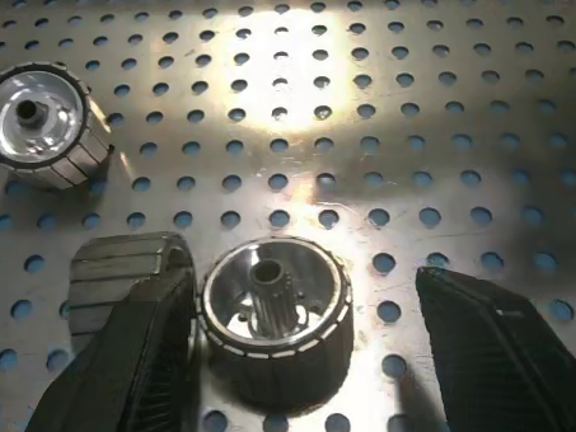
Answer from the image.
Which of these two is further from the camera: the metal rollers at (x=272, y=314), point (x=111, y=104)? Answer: Point (x=111, y=104).
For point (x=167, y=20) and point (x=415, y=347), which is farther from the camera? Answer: Point (x=167, y=20).
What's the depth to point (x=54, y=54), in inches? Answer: 7.6 inches.
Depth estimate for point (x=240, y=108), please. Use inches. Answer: 6.9 inches.
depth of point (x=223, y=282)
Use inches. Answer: 4.4 inches.
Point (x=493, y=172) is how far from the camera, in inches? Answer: 6.1 inches.
